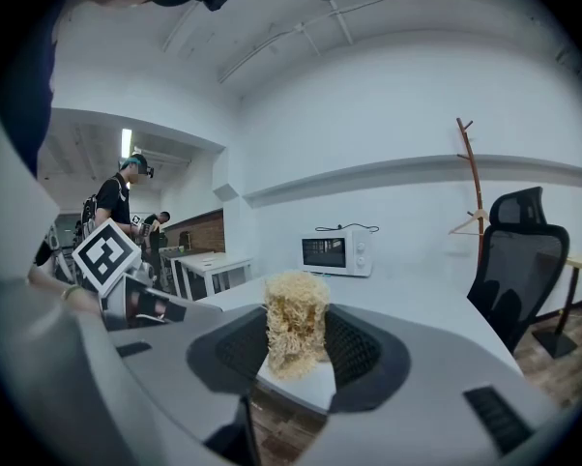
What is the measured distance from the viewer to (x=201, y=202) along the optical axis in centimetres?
255.9

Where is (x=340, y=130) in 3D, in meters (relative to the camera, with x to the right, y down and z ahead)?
(0.409, -0.862, 1.033)

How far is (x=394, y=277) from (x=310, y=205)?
96.6 cm

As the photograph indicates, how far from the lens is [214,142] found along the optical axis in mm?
1519

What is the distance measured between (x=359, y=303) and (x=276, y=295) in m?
0.489

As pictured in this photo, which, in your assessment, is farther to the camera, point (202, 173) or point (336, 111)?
point (202, 173)

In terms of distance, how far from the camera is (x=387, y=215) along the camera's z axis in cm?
99.5

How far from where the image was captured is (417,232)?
0.870m

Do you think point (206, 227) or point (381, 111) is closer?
point (381, 111)

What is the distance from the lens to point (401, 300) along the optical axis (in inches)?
16.49

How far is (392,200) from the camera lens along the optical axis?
968 millimetres

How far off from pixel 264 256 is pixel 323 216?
2.947 ft

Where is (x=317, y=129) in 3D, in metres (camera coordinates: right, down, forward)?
(0.235, -0.944, 1.148)

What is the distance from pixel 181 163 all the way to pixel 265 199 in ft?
10.358

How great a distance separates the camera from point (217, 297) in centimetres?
58.3

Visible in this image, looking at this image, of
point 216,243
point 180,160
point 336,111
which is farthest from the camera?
point 180,160

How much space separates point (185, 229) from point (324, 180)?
3742 mm

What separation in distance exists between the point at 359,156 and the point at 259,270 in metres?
1.657

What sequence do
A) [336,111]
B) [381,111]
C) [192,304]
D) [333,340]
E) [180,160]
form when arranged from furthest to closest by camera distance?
1. [180,160]
2. [336,111]
3. [381,111]
4. [192,304]
5. [333,340]

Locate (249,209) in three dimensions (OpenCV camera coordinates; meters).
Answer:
(-0.527, -0.303, 1.825)

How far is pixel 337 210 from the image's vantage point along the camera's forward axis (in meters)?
1.230

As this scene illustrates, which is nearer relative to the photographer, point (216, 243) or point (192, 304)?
point (192, 304)

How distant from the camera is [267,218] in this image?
1.724 meters
